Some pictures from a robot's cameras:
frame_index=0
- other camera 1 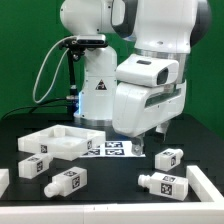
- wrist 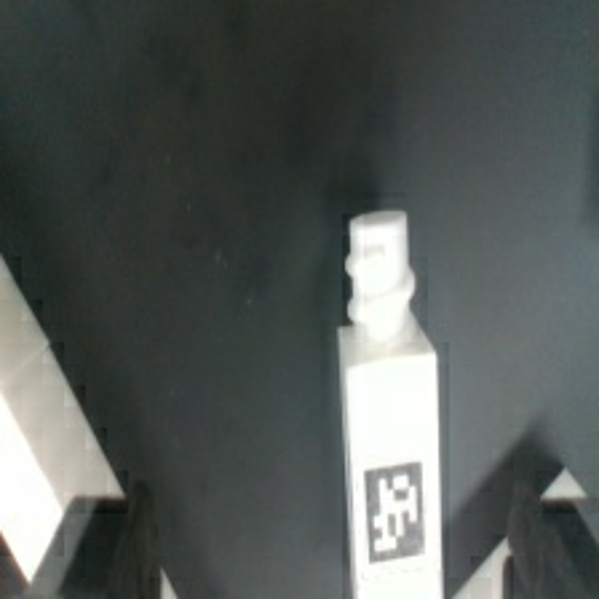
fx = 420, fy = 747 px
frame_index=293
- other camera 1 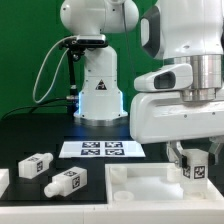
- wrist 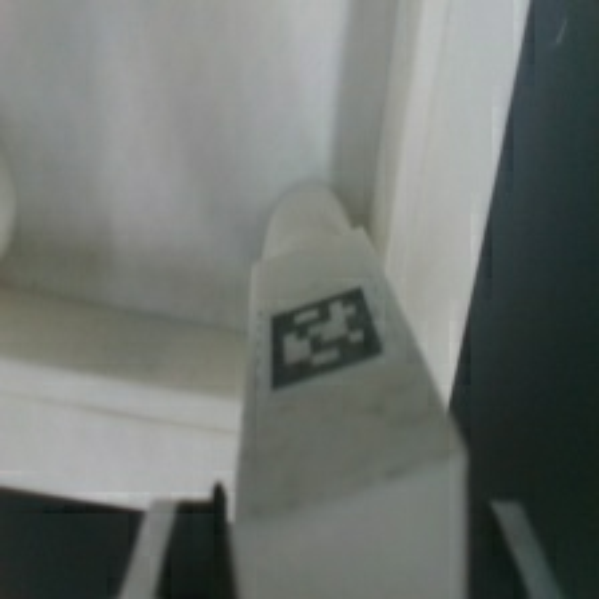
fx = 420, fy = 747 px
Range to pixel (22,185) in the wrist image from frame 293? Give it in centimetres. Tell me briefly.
Roughly 13.7 centimeters from the viewpoint.

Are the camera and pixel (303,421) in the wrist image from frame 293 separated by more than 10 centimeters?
Nope.

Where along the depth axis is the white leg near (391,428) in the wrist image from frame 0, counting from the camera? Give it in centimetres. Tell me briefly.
I'd say 14.4 centimeters.

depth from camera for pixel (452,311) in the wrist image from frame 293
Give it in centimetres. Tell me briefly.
About 12.7 centimeters from the camera.

